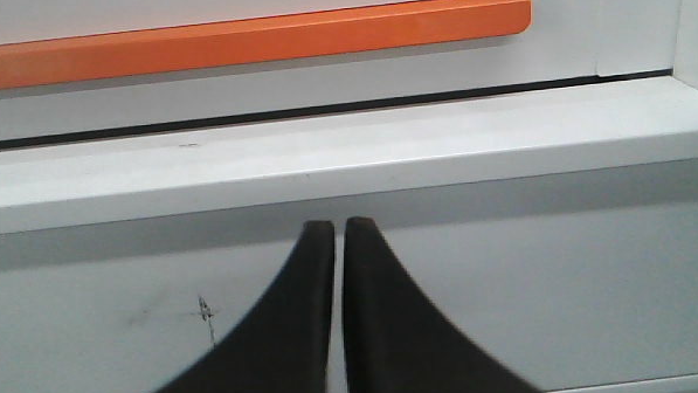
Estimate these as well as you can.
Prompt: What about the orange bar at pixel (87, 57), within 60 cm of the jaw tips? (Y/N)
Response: Y

